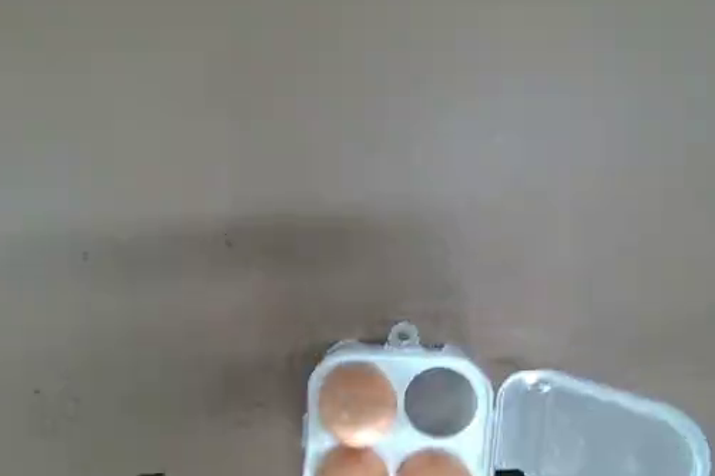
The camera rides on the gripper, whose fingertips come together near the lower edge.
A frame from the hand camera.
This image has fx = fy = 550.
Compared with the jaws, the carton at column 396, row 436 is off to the right.
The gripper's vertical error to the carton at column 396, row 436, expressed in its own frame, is 5 centimetres down.
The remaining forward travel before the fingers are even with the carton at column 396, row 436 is 15 centimetres.
